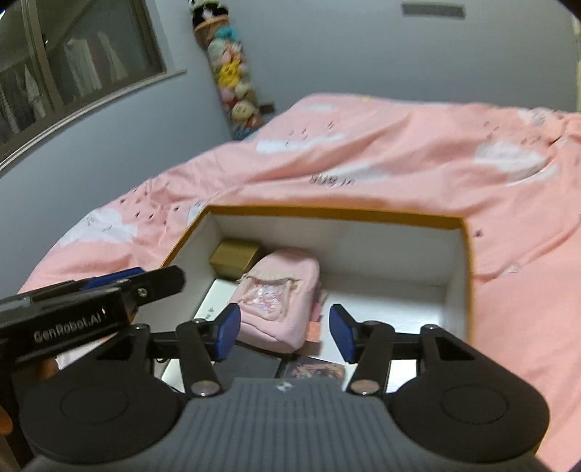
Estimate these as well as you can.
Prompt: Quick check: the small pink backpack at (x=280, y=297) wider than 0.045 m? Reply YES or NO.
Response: YES

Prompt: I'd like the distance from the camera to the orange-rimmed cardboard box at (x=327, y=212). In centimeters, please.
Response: 27.2

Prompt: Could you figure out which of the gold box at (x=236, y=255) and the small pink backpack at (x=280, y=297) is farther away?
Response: gold box

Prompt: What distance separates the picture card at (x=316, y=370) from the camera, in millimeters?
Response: 251

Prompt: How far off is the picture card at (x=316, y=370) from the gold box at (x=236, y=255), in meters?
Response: 0.172

